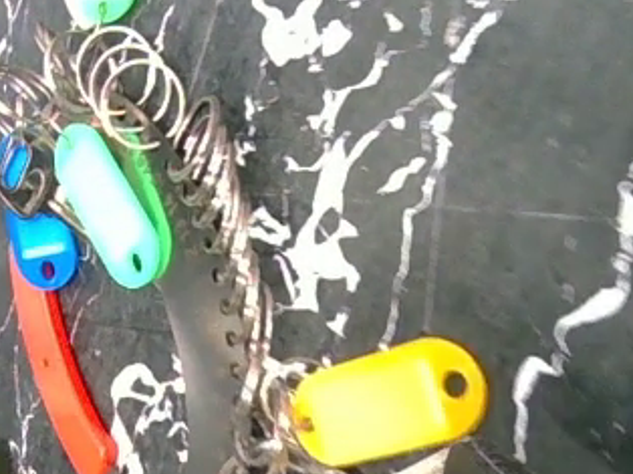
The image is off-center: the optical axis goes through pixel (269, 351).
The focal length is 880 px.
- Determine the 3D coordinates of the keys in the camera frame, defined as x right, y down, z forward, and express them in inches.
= (1.0, 0.4, 7.5)
